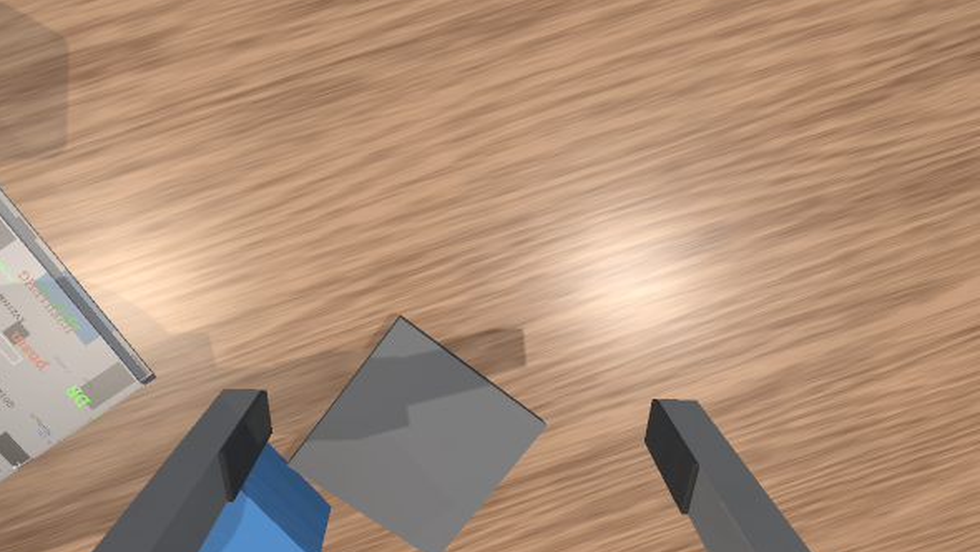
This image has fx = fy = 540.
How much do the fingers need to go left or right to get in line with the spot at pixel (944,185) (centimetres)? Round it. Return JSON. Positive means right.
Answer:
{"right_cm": 20}
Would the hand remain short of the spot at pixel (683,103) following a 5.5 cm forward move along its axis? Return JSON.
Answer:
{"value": true}
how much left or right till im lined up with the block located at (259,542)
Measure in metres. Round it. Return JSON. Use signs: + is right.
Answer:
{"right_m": -0.07}
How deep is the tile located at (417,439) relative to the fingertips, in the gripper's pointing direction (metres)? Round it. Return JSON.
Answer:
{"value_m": 0.04}
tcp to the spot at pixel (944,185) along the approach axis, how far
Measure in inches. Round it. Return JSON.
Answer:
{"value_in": 4}
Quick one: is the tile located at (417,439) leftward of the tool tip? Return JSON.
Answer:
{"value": true}
